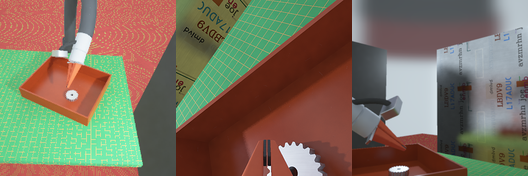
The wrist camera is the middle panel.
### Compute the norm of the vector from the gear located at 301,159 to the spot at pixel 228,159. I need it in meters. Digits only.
0.11

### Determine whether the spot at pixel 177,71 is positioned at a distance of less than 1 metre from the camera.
yes

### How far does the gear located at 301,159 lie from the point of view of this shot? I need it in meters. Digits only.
0.15

